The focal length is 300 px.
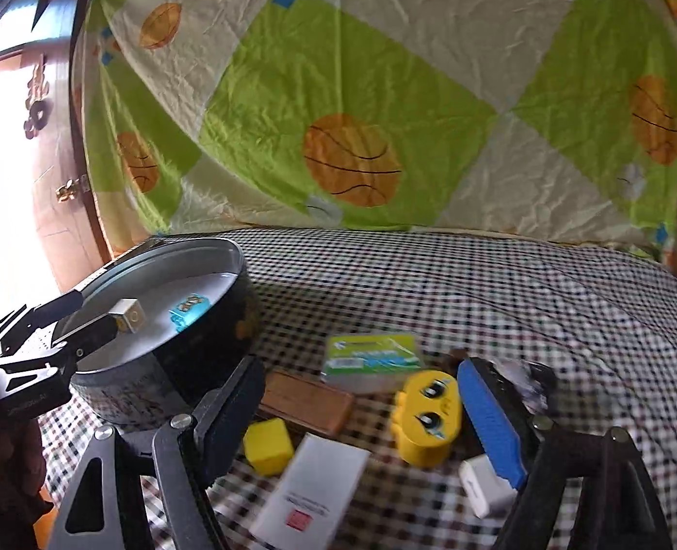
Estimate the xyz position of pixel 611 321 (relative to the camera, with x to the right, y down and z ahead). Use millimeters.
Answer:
(314, 53, 232)

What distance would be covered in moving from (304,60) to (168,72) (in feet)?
1.012

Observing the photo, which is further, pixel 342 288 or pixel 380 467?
pixel 342 288

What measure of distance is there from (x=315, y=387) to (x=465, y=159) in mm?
373

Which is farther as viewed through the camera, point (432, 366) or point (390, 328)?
point (390, 328)

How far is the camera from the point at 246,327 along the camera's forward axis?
273 millimetres

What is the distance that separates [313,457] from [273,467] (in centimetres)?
3.3

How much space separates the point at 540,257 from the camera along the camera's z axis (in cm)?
37.3

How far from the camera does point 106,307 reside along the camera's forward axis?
33.5cm

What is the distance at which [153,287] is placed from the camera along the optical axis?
1.318 ft

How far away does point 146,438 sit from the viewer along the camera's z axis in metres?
0.065

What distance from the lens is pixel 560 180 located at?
34.9 centimetres

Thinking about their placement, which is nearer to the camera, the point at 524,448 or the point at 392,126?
the point at 524,448

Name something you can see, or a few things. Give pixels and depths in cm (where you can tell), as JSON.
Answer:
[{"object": "white charger", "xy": [483, 482], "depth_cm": 12.2}, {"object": "green pack", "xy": [372, 359], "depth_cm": 22.1}, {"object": "wooden door", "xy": [61, 180]}, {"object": "brown block", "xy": [309, 405], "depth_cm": 19.8}, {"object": "white box", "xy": [311, 495], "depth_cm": 12.8}, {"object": "yellow cube", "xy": [267, 446], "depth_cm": 16.1}]

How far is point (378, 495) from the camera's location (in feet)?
0.475

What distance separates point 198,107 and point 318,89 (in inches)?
9.60

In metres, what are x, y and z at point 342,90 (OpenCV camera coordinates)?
(0.001, -0.277, 0.387)

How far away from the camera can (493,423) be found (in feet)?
0.244
